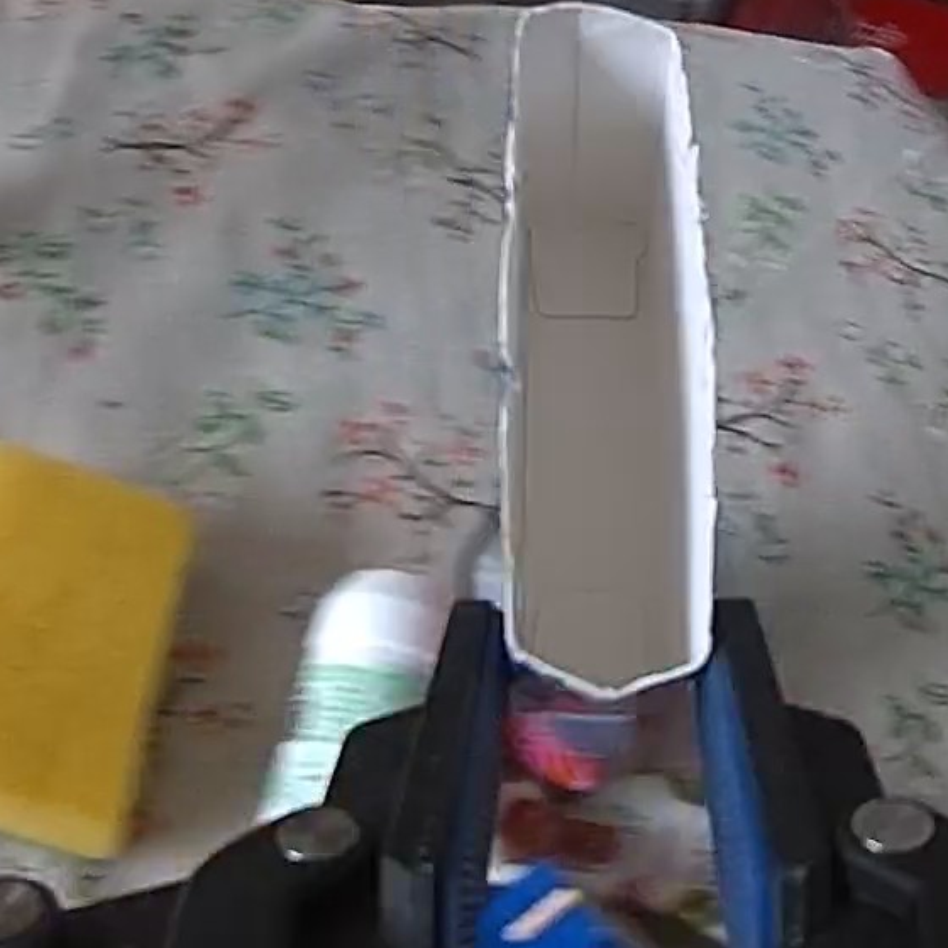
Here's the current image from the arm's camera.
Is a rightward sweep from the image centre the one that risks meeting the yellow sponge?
No.
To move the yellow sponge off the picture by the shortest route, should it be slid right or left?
Left.
